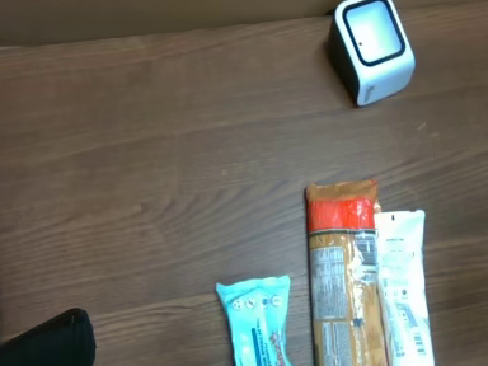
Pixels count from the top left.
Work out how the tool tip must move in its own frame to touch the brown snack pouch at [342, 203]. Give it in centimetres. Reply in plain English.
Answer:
Go 4.5 centimeters right, 17.0 centimeters down and 37.4 centimeters forward.
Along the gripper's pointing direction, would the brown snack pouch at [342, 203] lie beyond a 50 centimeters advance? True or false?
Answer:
False.
